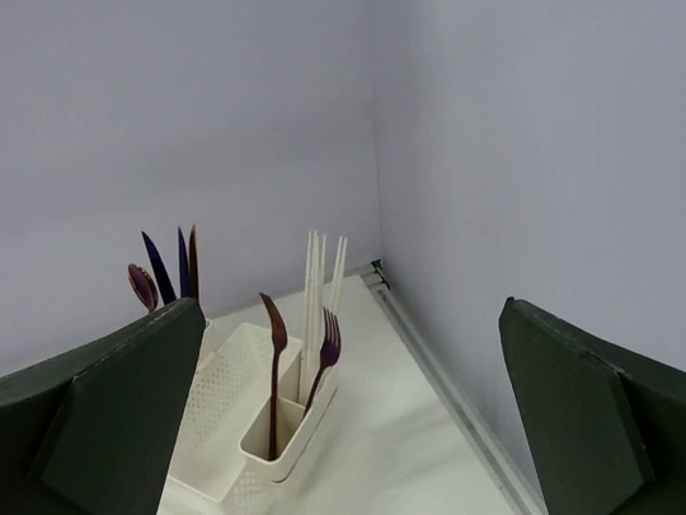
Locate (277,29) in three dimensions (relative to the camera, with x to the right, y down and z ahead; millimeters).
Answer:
(-83, -290, 626)

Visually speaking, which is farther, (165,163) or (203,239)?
(203,239)

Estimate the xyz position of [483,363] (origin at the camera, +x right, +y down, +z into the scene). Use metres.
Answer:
(0.174, 0.130, 0.623)

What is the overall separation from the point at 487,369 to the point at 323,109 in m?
0.41

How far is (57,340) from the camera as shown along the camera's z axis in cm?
75.4

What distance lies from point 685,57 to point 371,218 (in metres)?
0.58

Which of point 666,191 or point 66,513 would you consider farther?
point 666,191

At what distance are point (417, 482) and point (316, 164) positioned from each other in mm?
448

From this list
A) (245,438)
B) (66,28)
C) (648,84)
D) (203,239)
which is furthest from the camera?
(203,239)

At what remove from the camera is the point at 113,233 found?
695 millimetres

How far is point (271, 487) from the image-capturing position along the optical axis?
20.27 inches

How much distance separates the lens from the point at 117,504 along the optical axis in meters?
0.10

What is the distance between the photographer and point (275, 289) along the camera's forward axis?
0.84 metres

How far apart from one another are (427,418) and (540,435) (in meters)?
0.52

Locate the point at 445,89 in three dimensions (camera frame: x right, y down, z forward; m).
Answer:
(0.109, -0.179, 0.526)

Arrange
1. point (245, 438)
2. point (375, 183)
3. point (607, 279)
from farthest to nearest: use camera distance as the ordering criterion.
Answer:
point (375, 183)
point (245, 438)
point (607, 279)

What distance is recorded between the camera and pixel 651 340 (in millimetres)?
362

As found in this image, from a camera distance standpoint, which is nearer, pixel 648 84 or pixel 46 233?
pixel 648 84

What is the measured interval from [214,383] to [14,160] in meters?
0.36

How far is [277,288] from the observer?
84.4cm

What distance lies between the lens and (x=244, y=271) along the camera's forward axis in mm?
803

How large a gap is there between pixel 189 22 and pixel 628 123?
19.51 inches

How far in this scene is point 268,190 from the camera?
74.3 centimetres
